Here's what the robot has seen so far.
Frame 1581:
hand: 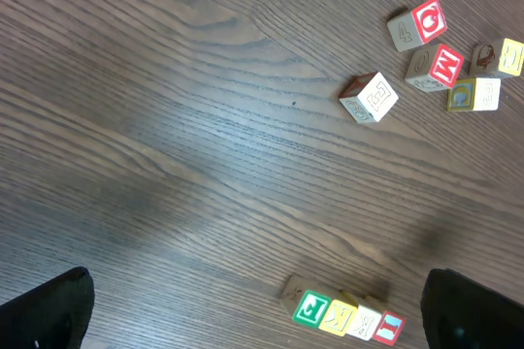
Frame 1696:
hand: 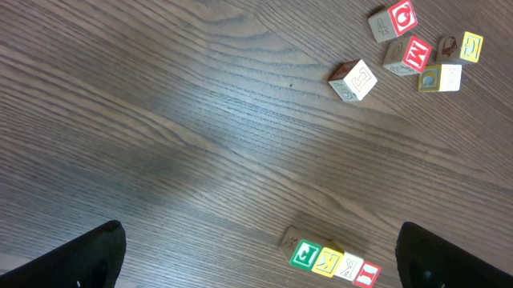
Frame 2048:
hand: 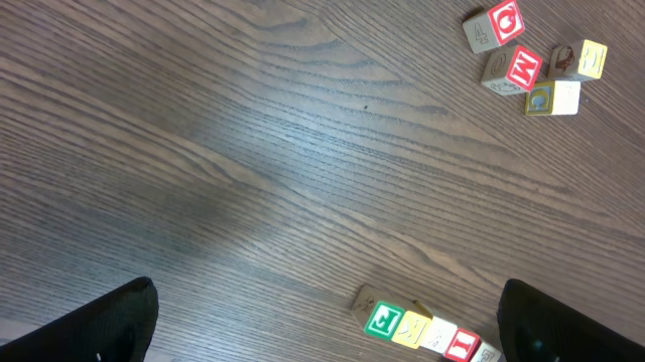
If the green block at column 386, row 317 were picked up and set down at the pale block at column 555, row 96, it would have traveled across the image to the right.
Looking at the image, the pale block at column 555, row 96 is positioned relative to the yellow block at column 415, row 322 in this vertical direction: up.
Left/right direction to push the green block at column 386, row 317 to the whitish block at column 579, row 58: right.
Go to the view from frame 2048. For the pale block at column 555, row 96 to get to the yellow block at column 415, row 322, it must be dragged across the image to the left.
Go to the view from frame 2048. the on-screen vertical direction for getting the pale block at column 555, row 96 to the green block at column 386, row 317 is down
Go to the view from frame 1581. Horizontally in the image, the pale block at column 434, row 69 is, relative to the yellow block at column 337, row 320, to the right.
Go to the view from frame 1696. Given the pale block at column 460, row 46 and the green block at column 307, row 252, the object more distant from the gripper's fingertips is the pale block.
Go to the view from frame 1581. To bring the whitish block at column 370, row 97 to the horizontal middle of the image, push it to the left.
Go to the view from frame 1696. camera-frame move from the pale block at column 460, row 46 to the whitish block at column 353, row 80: 13.7 cm to the left, 4.9 cm down and 3.8 cm back
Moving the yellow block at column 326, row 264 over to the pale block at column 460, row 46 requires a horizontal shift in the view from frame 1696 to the right.
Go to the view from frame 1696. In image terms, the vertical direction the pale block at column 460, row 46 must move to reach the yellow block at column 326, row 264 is down.
